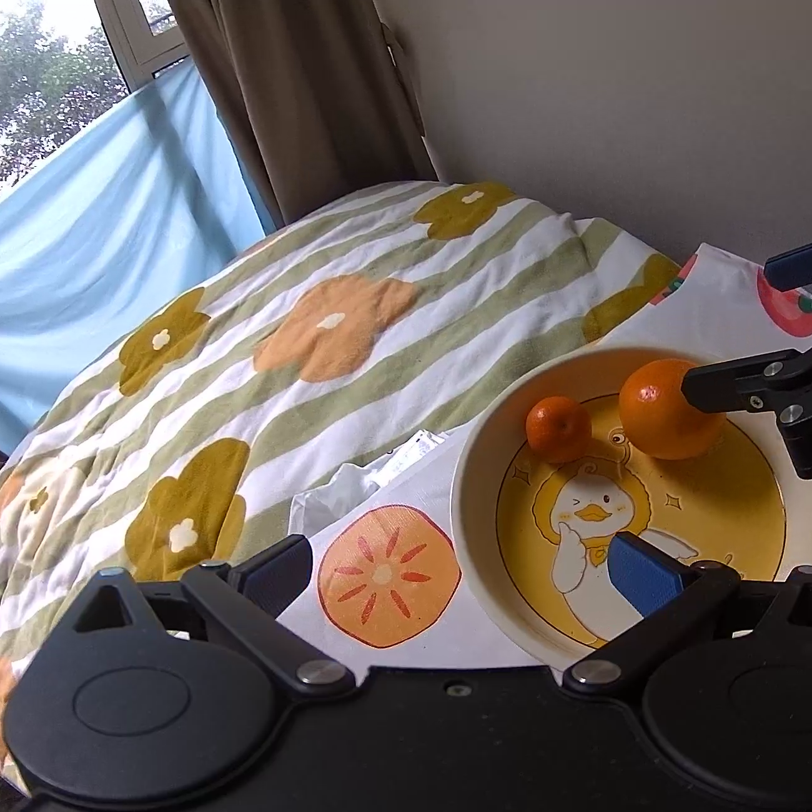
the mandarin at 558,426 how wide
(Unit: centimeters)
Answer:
Approx. 3.7 centimeters.
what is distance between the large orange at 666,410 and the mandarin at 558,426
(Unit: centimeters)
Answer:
Approx. 5.9 centimeters.
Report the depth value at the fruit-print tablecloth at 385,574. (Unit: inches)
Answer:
Approx. 10.0 inches.
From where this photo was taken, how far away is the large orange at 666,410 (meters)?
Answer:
Approx. 0.222 meters.
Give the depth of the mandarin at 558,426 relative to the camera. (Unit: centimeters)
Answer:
Approx. 24.9 centimeters.
